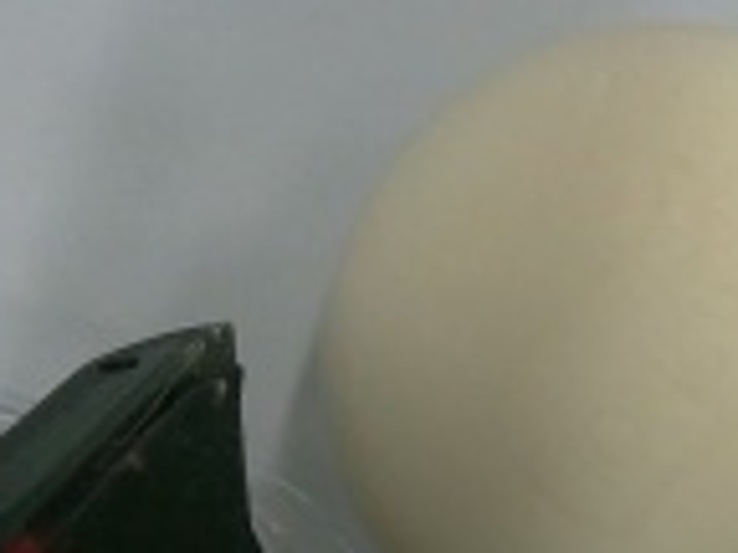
**camera distance: the spot at column 7, row 263 less than the spot at column 407, row 248?**
no

**Which would the camera see as farther away: the cream ball at column 663, row 355 or the spot at column 43, row 197?**
the spot at column 43, row 197

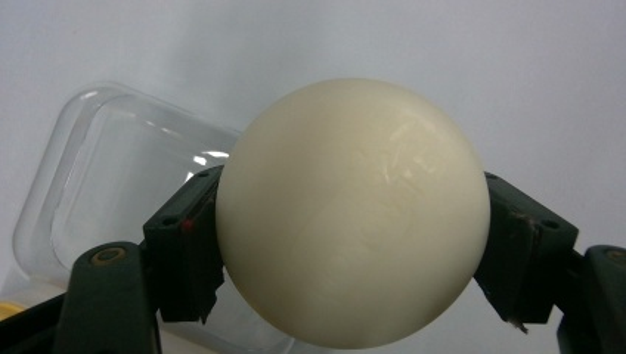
**camera distance: the spot at column 366, row 151 less than the spot at column 160, row 31?**
yes

**Which would the camera see as farther away: the spot at column 129, row 145 or the spot at column 400, row 195?**
the spot at column 129, row 145

